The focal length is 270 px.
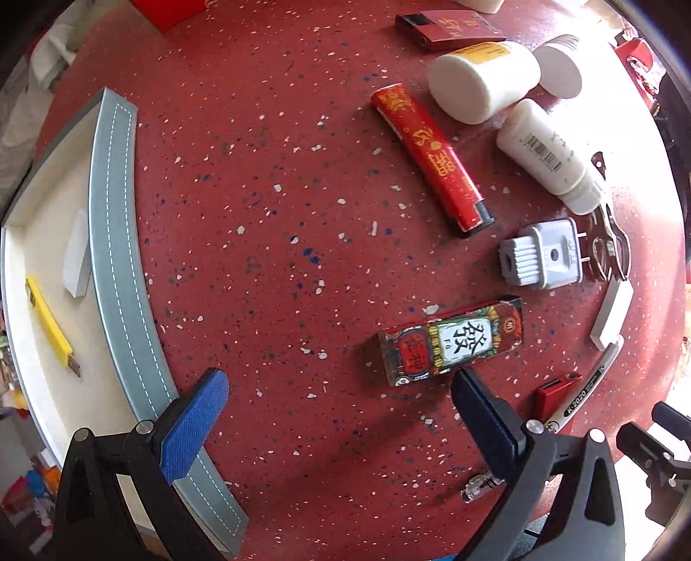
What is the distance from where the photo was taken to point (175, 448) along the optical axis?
0.061m

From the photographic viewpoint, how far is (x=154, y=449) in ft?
0.177

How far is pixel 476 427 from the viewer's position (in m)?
0.080

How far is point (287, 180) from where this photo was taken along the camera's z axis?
0.115 m

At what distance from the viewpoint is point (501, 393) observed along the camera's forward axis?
0.119 m
